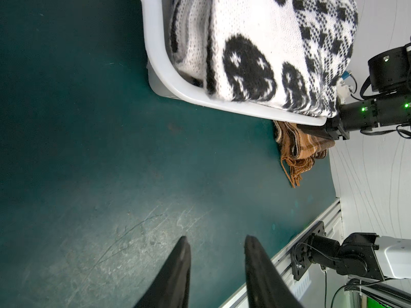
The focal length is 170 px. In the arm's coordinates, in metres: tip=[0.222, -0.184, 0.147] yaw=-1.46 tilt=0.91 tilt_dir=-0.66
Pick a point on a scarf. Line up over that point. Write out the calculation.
Scarf: at (303, 145)
Going straight down, the gripper lands at: (140, 210)
Gap right in the image ≈ 0.329 m
Gap up in the image ≈ 0.099 m
Image right, in the arm's axes = (cos(yaw), sin(yaw)) = (cos(-1.46), sin(-1.46)) = (0.111, -0.994)
Image up, in the arm's axes = (-sin(yaw), cos(yaw)) = (0.994, 0.111)
Move = gap right × image right + gap up × image up = 0.329 × (0.111, -0.994) + 0.099 × (0.994, 0.111) = (0.135, -0.316) m
Target = tip + move = (0.222, -0.184) + (0.135, -0.316) = (0.357, -0.500) m
Distance to move = √(0.135² + (-0.316)²) = 0.344 m
Lined up before moving (within 0.02 m)? 0.344 ≥ 0.02, so no
